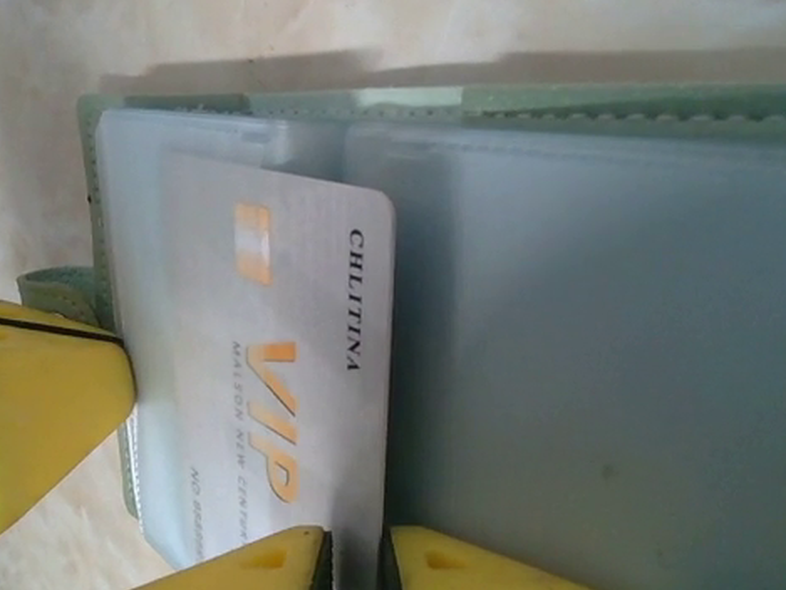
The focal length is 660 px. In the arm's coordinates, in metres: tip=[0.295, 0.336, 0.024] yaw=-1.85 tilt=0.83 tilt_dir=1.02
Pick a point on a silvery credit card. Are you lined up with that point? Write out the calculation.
Silvery credit card: pixel (279, 386)
Where the gripper would land, going straight down: (358, 558)
Gap right in the image ≈ -0.017 m
Gap up in the image ≈ 0.021 m
Image right, in the arm's axes = (cos(yaw), sin(yaw)) = (cos(-1.85), sin(-1.85)) = (-0.276, -0.961)
Image up, in the arm's axes = (-sin(yaw), cos(yaw)) = (0.961, -0.276)
Move = gap right * image right + gap up * image up = -0.017 * (-0.276, -0.961) + 0.021 * (0.961, -0.276) = (0.025, 0.011) m
Goal = tip + move = (0.295, 0.336) + (0.025, 0.011) = (0.320, 0.347) m
Distance to move = sqrt(0.025^2 + 0.011^2) = 0.027 m
Lined up (within 0.02 m)? 0.027 >= 0.02, so no
